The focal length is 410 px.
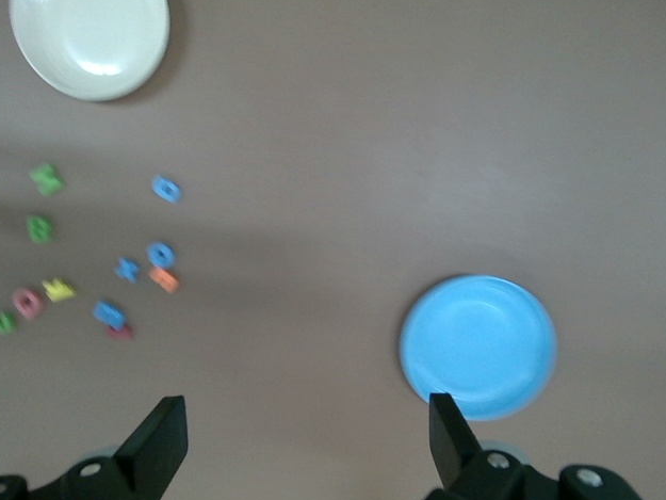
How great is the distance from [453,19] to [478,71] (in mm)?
74

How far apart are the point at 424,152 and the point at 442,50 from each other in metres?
0.131

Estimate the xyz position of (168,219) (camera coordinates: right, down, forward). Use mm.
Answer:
(-225, -42, 566)

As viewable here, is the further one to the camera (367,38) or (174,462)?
(367,38)

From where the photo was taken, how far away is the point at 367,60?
0.533m

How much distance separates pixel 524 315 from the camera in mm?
550

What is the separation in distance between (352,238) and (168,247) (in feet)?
0.829

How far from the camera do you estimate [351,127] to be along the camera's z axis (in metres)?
0.543

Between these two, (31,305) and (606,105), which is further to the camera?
(31,305)

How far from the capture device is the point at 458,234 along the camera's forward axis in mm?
552

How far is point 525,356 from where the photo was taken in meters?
0.557

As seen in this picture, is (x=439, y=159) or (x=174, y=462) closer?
(x=174, y=462)

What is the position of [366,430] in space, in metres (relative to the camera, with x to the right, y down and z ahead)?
(0.047, 0.257, 0.584)

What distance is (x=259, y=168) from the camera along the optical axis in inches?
21.80

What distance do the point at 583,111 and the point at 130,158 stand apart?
60.3 centimetres

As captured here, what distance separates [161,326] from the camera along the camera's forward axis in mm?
582

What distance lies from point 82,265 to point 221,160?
9.80 inches

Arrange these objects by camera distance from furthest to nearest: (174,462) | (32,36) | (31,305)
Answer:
(31,305), (32,36), (174,462)

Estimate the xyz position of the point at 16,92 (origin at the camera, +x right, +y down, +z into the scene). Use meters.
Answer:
(-0.429, -0.214, 0.557)

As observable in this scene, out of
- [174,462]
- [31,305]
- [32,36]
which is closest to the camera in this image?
[174,462]

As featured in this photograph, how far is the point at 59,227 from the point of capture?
0.574 metres

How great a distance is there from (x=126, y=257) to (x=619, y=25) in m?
0.716

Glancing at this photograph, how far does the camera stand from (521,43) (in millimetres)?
523
